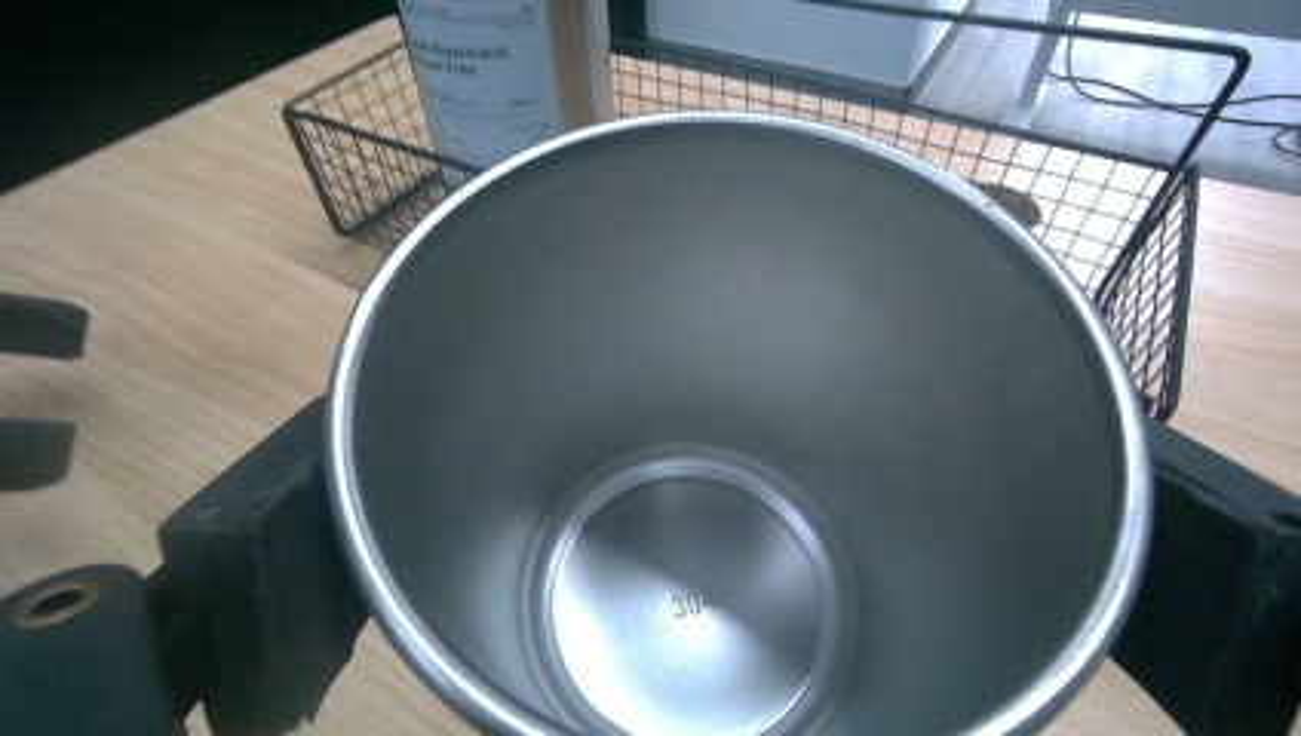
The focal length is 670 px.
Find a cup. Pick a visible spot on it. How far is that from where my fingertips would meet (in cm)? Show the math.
Where the fingertips would meet: at (702, 406), depth ≈ 11.2 cm
Cup: at (737, 415), depth ≈ 11.3 cm
Ahead = object depth − fingertip depth = 11.3 − 11.2 = 0.1 cm
Right of the fingertips ≈ 0.6 cm
Down from the fingertips ≈ 0.2 cm
Straight-line distance = √(ahead² + right² + down²) = √(0.1² + 0.6² + 0.2²) = 0.6 cm
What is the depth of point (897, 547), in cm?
9.6
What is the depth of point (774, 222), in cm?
9.2
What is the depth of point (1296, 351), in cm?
29.3
